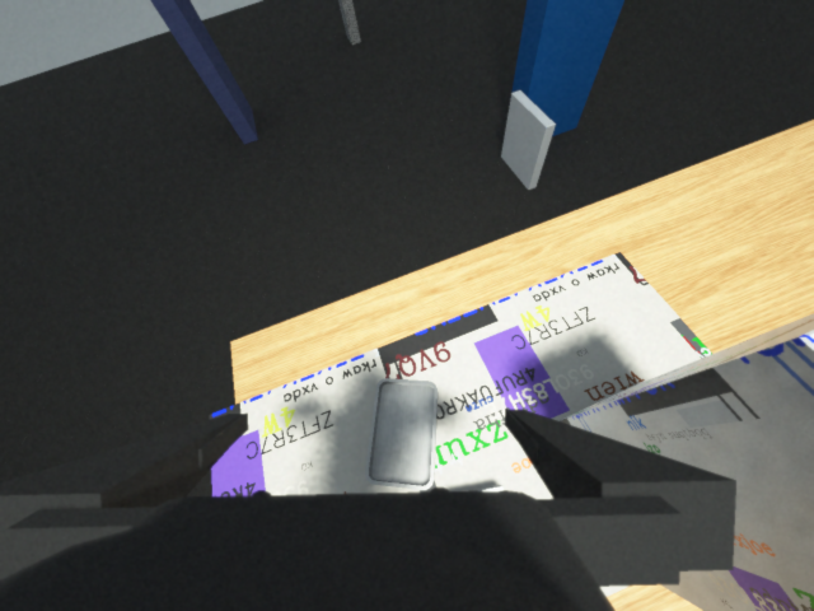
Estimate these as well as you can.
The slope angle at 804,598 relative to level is 90°.
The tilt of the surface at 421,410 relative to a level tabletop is 0°.
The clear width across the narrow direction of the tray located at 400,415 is 5.9 cm.
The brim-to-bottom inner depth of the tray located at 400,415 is 1.2 cm.
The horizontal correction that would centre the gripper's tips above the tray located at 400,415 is 2.1 cm.
